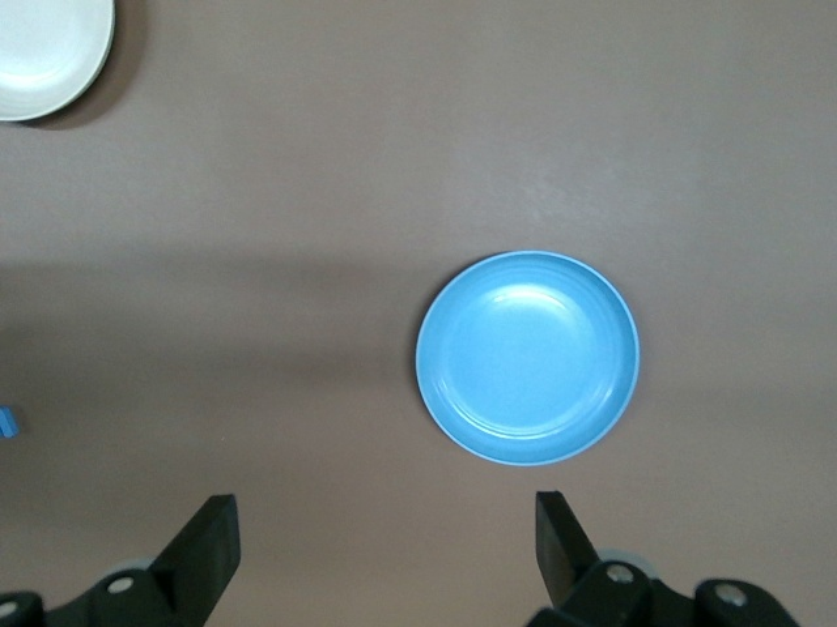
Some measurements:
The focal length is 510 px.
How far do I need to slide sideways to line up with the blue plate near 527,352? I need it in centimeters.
right 11.2
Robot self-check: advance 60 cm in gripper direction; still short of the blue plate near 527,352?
No.
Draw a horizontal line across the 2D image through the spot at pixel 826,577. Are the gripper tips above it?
Yes.
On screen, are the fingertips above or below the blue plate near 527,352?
Below.
